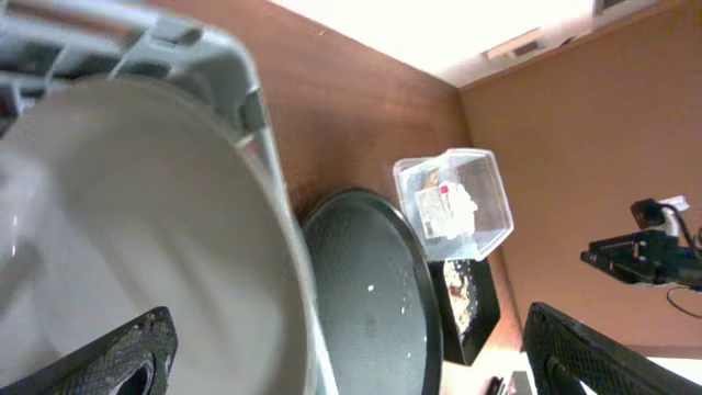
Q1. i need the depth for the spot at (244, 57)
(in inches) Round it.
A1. 10 inches

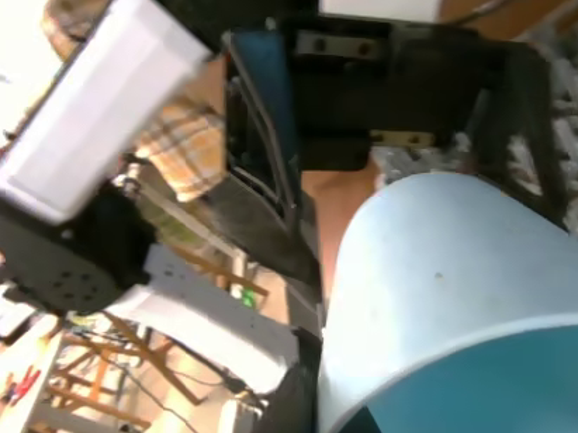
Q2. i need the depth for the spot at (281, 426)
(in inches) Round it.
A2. 3 inches

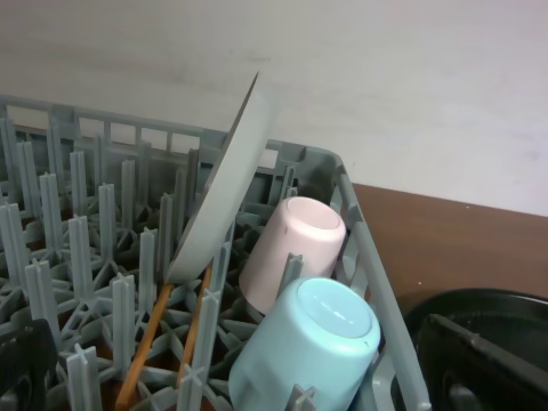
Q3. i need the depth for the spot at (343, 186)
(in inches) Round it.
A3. 15 inches

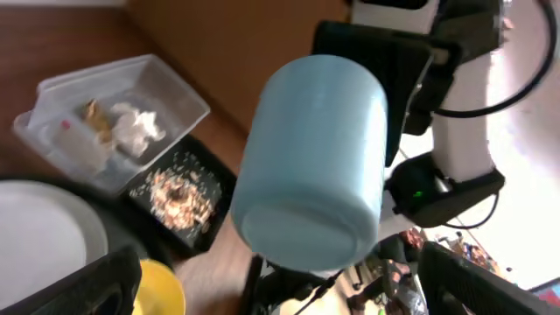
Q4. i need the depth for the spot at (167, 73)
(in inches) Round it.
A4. 27 inches

